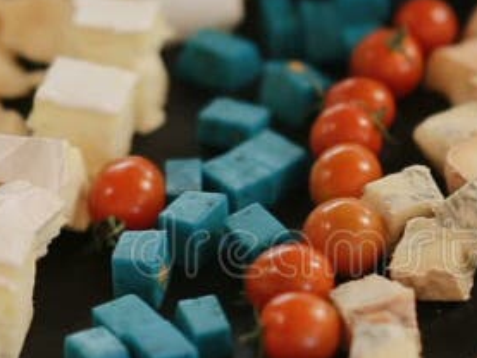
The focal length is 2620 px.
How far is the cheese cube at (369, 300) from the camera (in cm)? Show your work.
Opposite edges: (331, 299), (416, 299)
Real size ≈ 2.4 cm
Apparent size = 416 - 331 = 85 px
Depth = focal length · real size / apparent size = 2620 · 2.4 / 85 = 74.0 cm
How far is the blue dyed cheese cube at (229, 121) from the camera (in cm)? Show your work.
Opposite edges: (196, 123), (270, 123)
Real size ≈ 2.4 cm
Apparent size = 270 - 196 = 74 px
Depth = focal length · real size / apparent size = 2620 · 2.4 / 74 = 85.0 cm
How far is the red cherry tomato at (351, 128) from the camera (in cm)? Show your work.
Opposite edges: (309, 132), (383, 132)
Real size ≈ 2.4 cm
Apparent size = 383 - 309 = 74 px
Depth = focal length · real size / apparent size = 2620 · 2.4 / 74 = 85.0 cm
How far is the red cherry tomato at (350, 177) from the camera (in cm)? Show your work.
Opposite edges: (309, 173), (383, 173)
Real size ≈ 2.3 cm
Apparent size = 383 - 309 = 74 px
Depth = focal length · real size / apparent size = 2620 · 2.3 / 74 = 81.4 cm
